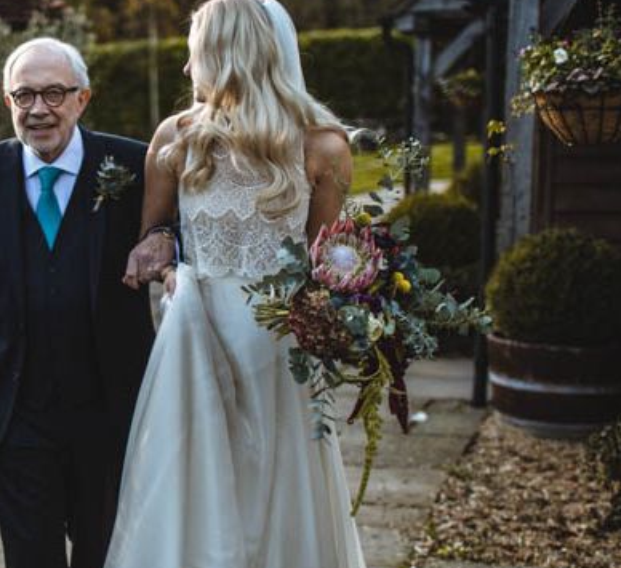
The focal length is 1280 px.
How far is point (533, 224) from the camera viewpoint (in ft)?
29.5

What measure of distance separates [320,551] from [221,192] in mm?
1066

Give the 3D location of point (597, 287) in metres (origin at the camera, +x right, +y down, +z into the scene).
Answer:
(1.66, 0.02, 7.51)

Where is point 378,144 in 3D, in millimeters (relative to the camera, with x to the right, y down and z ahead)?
(185, -380, 3508)

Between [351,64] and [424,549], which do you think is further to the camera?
[351,64]

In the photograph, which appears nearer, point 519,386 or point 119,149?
point 119,149

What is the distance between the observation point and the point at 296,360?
3238 mm

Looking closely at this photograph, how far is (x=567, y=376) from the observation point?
7.56 metres

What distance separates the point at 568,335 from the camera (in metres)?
7.53

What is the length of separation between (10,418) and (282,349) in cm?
79

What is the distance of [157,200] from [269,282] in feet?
1.96

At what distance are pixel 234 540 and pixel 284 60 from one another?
1304 mm

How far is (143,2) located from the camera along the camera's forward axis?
34.3 metres

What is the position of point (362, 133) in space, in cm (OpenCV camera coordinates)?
(14, -41, 354)

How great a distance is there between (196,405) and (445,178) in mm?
22452

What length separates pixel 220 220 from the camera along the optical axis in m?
3.54

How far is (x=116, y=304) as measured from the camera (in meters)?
3.70

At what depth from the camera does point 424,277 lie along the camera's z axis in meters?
3.34

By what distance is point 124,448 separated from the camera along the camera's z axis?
150 inches

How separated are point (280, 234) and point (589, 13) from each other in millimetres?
5599

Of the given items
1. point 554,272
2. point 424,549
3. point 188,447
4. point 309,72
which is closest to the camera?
point 188,447

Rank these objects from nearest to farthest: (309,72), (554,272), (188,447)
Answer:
(188,447), (554,272), (309,72)

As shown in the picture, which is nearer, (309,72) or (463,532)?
(463,532)
